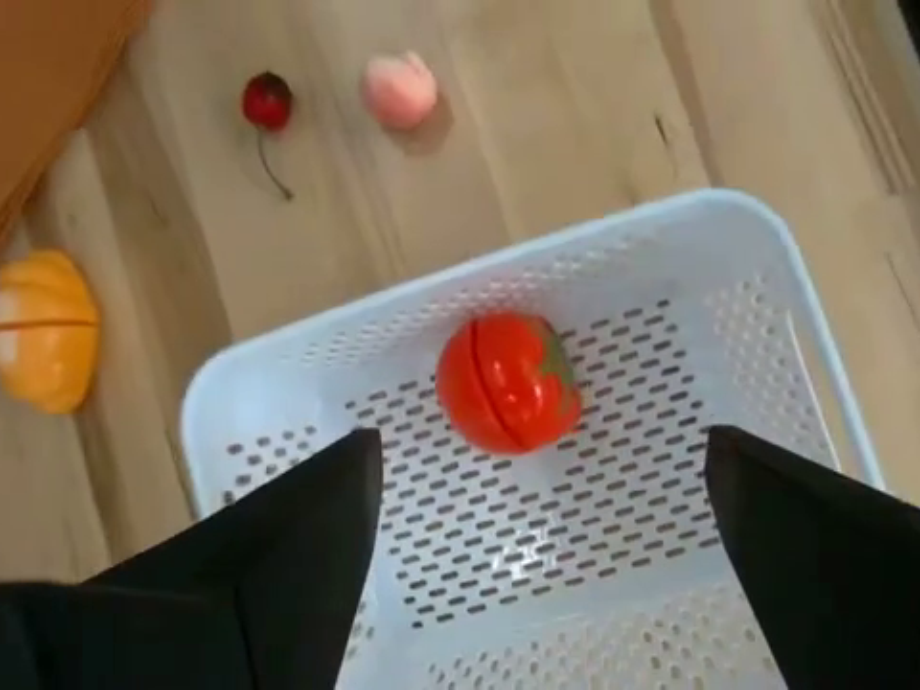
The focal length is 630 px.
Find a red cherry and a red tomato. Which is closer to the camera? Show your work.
Red cherry: at (265, 94), depth ≈ 26.8 cm
Red tomato: at (508, 393), depth ≈ 21.8 cm
Comparison: 21.8 < 26.8
Closer: red tomato
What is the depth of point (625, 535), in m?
0.260
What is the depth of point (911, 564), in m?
0.061
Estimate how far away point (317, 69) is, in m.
0.285
